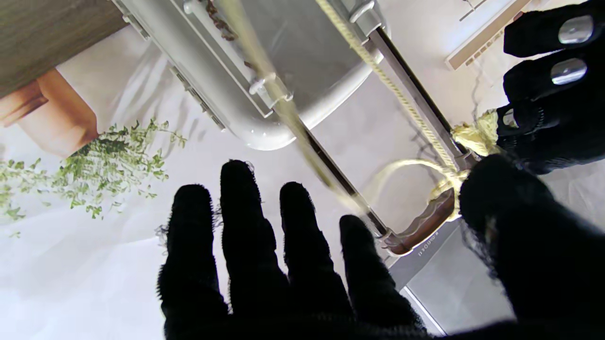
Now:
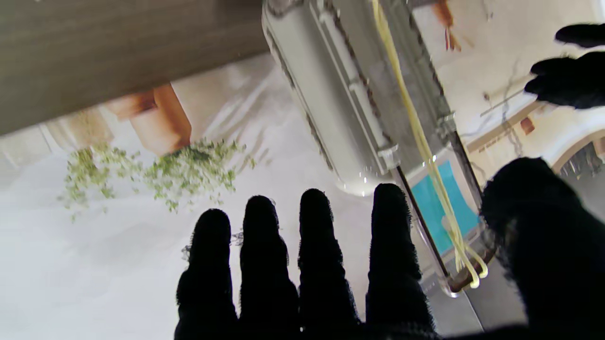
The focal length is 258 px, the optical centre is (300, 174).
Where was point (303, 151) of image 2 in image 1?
hidden
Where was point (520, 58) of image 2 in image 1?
out of view
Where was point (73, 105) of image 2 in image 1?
out of view
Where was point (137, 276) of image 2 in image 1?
[77, 299]
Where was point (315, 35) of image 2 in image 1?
out of view
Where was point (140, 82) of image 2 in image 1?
[1, 72]
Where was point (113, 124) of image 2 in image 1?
[1, 133]
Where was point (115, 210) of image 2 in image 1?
[30, 232]
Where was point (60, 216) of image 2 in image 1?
out of view
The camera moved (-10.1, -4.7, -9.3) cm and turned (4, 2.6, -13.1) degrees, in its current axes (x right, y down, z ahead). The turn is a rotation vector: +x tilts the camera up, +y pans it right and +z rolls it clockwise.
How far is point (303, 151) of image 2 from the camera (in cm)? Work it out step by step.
Same point in image 1: hidden, so can't triangulate
Depth ~ 52.3 cm
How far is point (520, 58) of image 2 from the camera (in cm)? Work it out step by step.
Same point in image 1: out of view, so can't triangulate
Depth ~ 71.4 cm
